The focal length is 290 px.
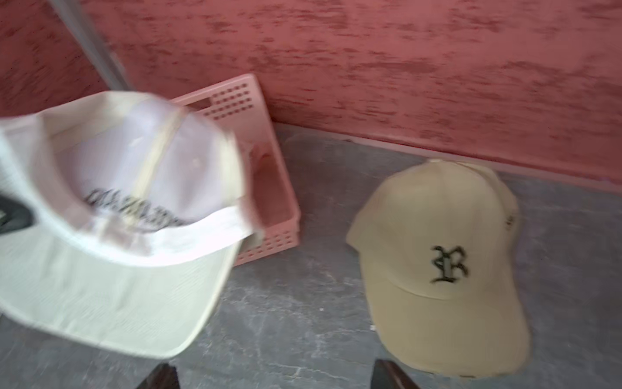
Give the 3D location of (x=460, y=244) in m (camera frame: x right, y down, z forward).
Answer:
(0.159, 0.052, 0.343)

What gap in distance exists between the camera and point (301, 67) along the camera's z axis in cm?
51.8

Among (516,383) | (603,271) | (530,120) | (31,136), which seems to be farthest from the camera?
(530,120)

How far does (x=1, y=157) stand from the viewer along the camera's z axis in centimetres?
16.7

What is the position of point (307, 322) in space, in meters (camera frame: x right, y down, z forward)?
(-0.007, 0.159, 0.383)

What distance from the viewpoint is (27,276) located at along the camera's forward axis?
0.656 ft

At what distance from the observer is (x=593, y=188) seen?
464mm

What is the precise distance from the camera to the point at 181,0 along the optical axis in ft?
1.625

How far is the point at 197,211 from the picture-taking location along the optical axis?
21.5 cm

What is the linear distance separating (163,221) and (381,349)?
295 mm

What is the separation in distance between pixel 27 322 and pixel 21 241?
66 mm

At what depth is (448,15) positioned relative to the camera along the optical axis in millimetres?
394

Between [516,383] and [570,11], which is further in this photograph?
[570,11]

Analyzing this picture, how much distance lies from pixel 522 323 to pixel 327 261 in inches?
9.02

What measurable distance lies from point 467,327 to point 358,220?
0.551 ft

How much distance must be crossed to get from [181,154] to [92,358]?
359 millimetres

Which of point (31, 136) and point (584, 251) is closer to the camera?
point (31, 136)

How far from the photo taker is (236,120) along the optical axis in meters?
0.606

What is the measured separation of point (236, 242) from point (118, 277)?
97mm

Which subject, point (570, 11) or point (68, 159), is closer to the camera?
point (68, 159)

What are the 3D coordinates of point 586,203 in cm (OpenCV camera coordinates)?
(36.5, 1.3, 45.0)

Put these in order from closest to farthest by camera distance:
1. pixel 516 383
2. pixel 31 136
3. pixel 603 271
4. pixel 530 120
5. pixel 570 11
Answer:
pixel 31 136 < pixel 516 383 < pixel 570 11 < pixel 603 271 < pixel 530 120

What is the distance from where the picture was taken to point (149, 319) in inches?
8.28
